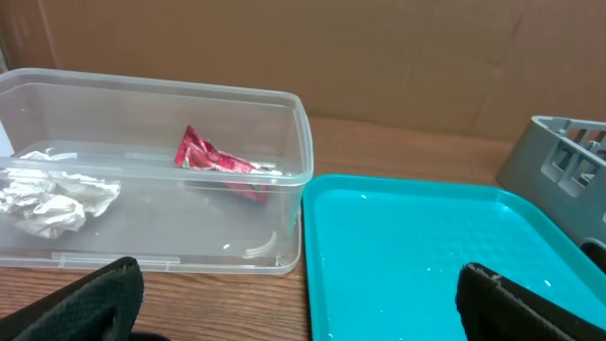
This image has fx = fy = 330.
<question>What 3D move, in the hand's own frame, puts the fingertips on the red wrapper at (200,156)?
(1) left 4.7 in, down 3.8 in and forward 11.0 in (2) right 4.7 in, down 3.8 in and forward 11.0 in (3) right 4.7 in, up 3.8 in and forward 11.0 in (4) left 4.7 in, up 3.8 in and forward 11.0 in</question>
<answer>1</answer>
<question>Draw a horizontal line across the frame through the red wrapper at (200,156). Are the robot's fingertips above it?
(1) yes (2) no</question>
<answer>2</answer>
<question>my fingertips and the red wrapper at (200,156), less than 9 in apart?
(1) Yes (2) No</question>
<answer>2</answer>
